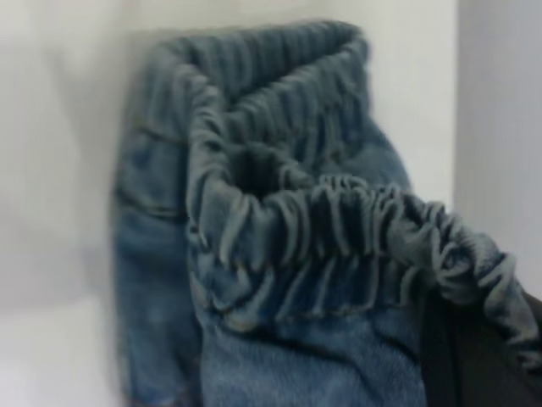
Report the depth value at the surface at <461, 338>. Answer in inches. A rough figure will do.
About 4 in.

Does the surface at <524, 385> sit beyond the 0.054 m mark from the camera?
yes

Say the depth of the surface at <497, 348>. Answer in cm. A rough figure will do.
Depth: 10 cm.

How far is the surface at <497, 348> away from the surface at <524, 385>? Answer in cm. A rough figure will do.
Roughly 1 cm.

